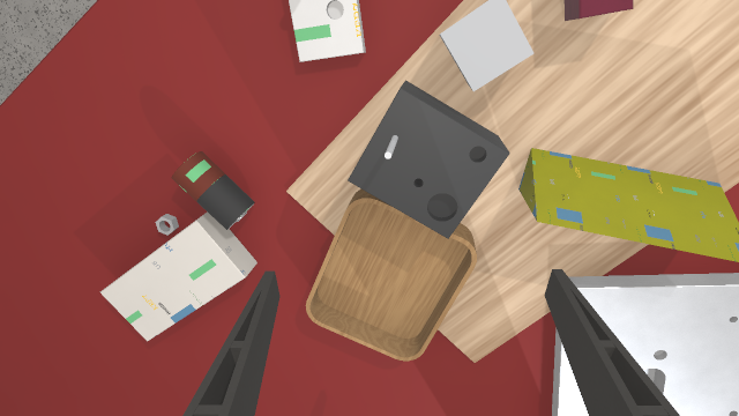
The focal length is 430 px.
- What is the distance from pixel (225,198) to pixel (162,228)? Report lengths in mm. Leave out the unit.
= 90
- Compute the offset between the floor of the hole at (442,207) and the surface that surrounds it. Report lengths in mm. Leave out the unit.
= 7
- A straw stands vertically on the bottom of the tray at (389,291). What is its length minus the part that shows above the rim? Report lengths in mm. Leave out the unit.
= 26
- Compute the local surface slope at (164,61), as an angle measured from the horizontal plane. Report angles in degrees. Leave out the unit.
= 0
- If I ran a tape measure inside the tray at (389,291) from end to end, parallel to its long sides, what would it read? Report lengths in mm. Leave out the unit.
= 122
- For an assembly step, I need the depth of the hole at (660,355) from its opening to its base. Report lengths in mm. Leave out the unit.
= 6
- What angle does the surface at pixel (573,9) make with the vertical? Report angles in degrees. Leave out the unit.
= 0
